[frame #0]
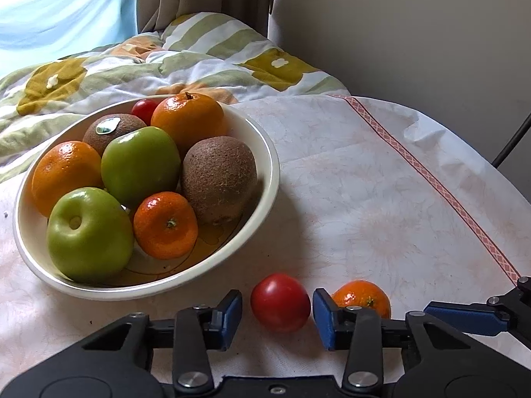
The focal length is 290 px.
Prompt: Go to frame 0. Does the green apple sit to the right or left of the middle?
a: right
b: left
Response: b

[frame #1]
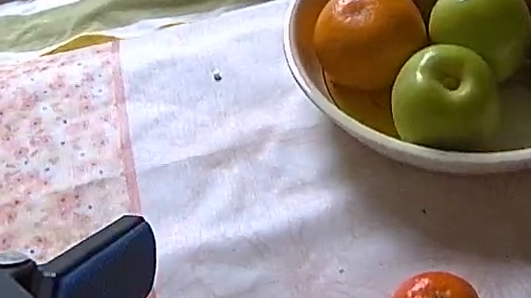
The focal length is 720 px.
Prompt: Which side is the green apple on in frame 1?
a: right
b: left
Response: a

